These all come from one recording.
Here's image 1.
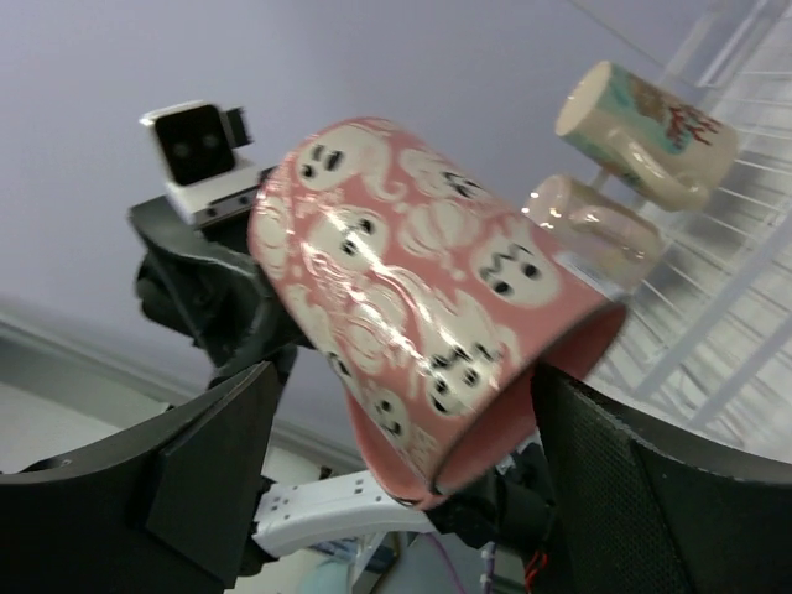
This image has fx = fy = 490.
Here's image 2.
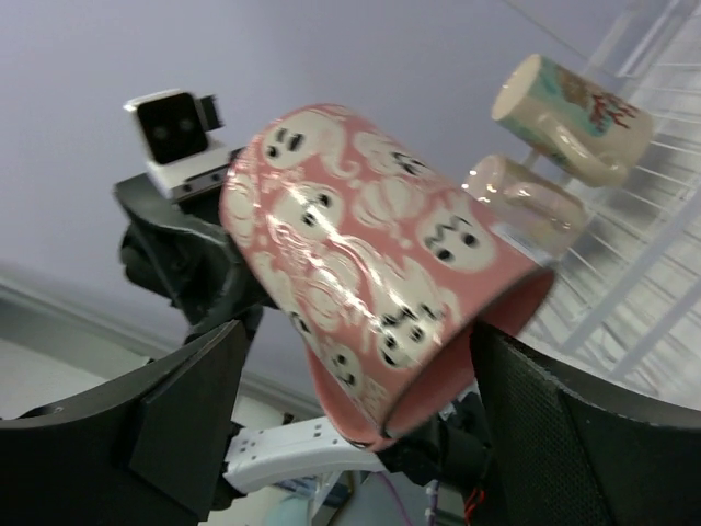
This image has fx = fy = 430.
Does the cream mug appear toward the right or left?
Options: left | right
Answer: right
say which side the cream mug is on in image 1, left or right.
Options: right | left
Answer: right
